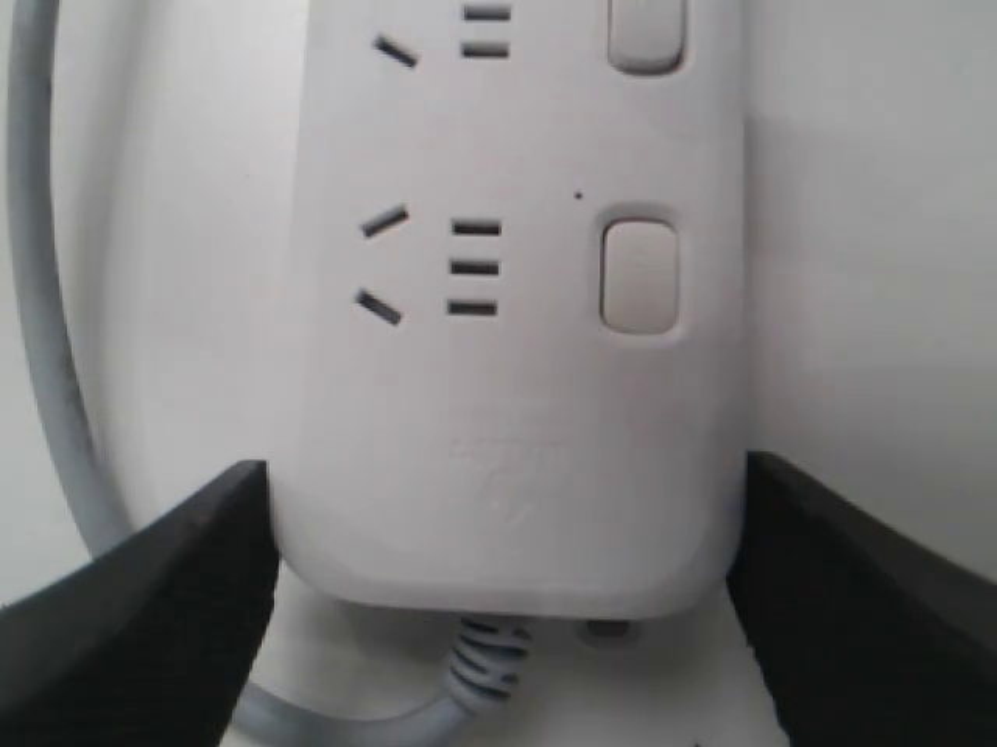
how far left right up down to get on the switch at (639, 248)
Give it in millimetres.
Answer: 20 to the right, 45 up
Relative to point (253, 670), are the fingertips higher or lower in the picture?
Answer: higher
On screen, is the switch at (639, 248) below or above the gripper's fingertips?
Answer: above
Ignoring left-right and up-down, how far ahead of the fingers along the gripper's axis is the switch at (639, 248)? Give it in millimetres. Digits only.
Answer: 10
